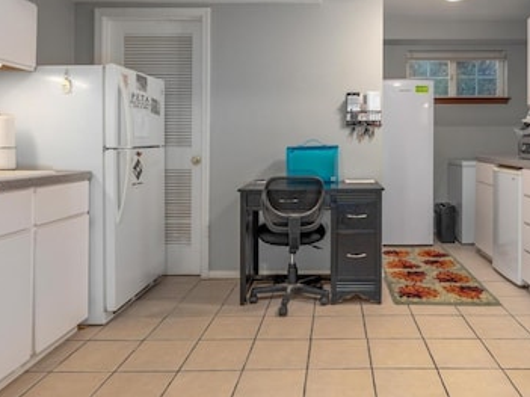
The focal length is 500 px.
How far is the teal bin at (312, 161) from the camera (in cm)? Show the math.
Edge pixels: (285, 163), (339, 163)
Physical span ~ 40.7 cm
Span in the image = 339 - 285 = 54 px
Distance = focal length * physical span / span in the image = 500 * 40.7 / 54 = 376.9 cm
